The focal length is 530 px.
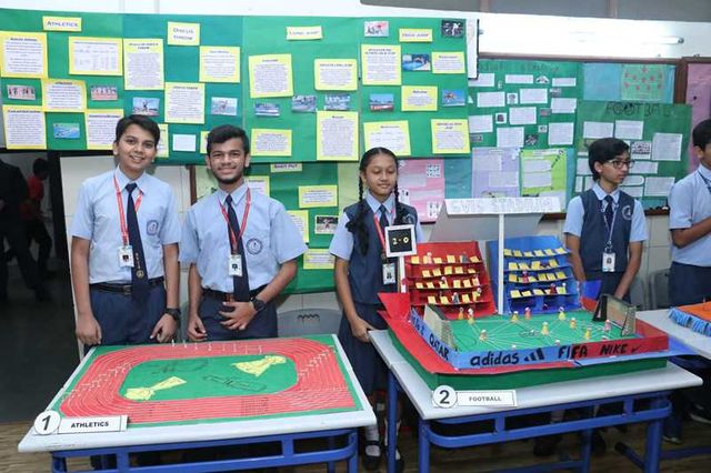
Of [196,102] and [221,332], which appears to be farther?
[196,102]

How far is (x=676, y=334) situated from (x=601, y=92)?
177 cm

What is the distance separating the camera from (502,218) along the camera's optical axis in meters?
2.15

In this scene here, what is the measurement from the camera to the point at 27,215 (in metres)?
5.95

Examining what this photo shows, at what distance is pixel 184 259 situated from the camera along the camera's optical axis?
2.38 meters

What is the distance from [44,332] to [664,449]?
475cm

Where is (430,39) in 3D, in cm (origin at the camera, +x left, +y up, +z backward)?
(-41, 109, -293)

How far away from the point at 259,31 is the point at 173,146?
741 millimetres

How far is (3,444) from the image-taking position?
2.83 m

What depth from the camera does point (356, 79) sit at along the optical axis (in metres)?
2.87

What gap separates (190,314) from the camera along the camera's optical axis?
91.4 inches

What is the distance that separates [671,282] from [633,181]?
2.84 feet

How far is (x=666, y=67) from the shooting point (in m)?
3.39

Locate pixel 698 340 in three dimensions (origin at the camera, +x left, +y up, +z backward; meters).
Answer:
(-1.34, -0.41, -2.07)

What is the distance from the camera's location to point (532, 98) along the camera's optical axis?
3.22 metres

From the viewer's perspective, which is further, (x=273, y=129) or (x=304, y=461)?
(x=273, y=129)

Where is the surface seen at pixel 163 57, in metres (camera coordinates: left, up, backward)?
(0.97, 0.91, -2.68)

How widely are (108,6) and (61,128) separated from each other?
0.67 metres

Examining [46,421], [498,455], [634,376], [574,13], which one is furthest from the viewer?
[574,13]

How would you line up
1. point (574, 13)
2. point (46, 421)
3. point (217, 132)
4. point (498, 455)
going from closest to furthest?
point (46, 421), point (217, 132), point (498, 455), point (574, 13)

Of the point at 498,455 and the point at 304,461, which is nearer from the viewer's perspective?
the point at 304,461

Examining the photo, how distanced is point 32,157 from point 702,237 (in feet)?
23.4

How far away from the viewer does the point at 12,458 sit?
270 centimetres
